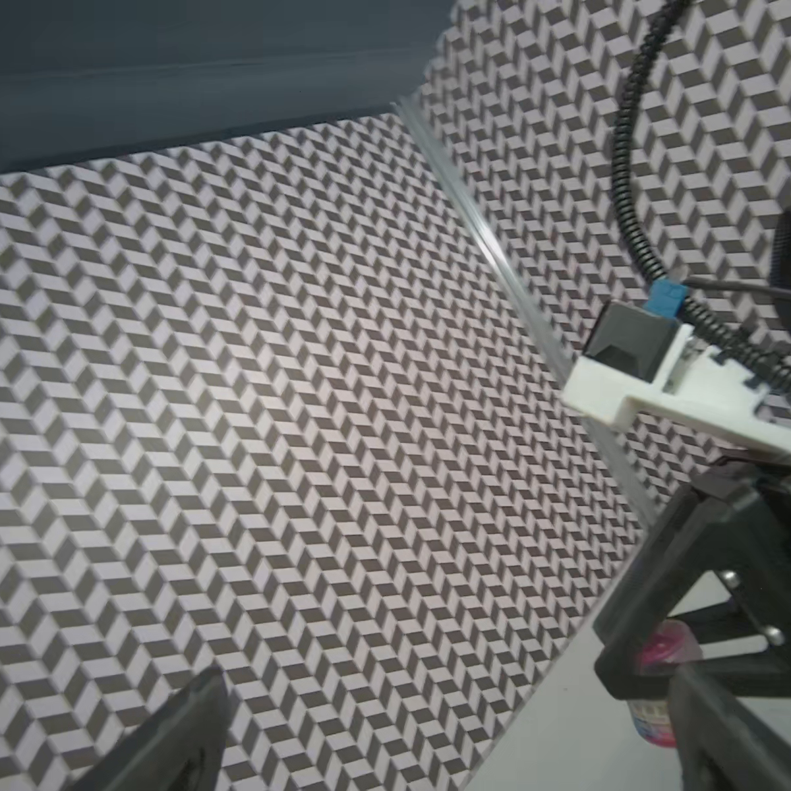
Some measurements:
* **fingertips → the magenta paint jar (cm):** 12.7
